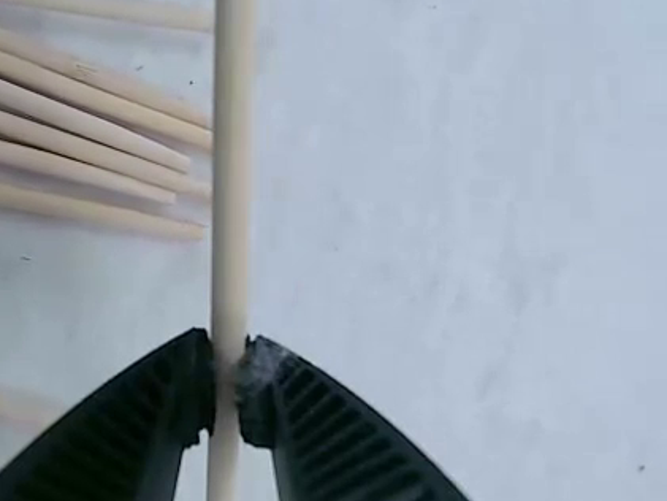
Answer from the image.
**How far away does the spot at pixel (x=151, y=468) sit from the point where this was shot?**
10.1 centimetres

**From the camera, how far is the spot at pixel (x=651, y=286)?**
25.6 centimetres

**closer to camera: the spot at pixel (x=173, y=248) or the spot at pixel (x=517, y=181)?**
the spot at pixel (x=173, y=248)

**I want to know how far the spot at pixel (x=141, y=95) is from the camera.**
19.9 centimetres

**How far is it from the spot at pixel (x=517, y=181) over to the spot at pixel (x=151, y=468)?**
17.4 centimetres

